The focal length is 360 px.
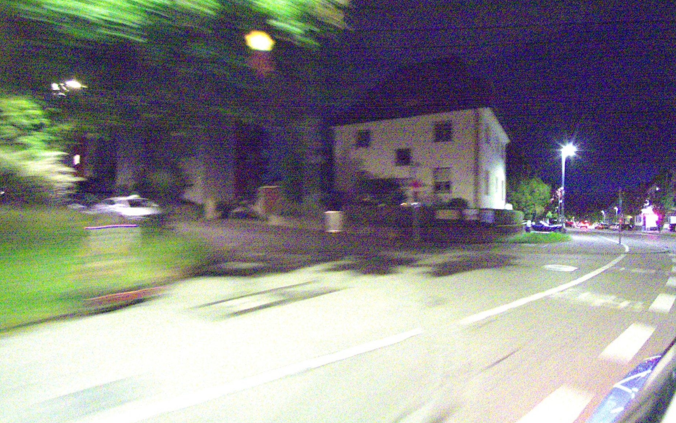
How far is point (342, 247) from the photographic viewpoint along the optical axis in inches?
499

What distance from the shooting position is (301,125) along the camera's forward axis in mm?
9041

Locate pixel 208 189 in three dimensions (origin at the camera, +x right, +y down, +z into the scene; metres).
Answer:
(-12.24, -1.97, 34.20)

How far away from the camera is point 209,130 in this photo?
112 ft

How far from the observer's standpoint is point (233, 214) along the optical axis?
90.7 ft

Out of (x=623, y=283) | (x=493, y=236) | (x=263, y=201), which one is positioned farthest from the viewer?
(x=263, y=201)

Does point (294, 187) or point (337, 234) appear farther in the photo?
point (294, 187)

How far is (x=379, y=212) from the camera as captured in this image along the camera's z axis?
60.6 ft

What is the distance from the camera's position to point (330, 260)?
936 cm

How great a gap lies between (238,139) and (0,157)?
23861 mm

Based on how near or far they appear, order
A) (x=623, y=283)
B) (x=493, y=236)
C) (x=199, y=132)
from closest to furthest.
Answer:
(x=623, y=283) < (x=493, y=236) < (x=199, y=132)

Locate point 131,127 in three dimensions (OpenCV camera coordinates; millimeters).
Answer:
(-5216, -2044, 9072)

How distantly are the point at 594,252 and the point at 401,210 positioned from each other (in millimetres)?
7901

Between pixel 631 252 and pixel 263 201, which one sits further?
pixel 263 201

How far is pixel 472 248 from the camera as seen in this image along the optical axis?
14.7 m

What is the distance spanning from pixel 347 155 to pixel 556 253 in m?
14.3

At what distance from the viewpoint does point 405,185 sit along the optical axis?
73.6 ft

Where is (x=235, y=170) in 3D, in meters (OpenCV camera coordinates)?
(-10.40, -3.98, 36.49)

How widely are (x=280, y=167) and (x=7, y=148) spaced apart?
1297cm

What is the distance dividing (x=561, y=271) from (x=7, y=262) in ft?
36.5

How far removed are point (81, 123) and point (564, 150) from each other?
2853 cm

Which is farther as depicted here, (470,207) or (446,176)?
(446,176)

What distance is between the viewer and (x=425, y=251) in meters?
12.7
